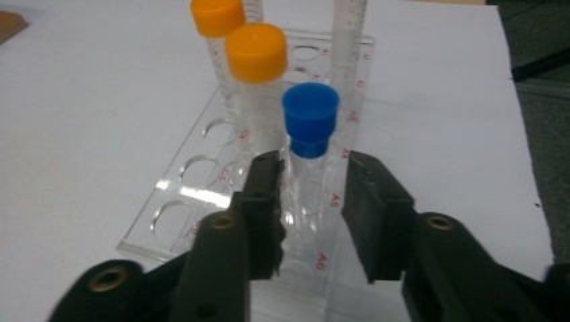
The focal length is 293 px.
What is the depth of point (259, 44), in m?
0.095
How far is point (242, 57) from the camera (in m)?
0.094
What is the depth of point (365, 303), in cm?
15.3
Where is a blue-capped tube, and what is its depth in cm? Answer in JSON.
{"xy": [309, 143], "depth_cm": 8.7}
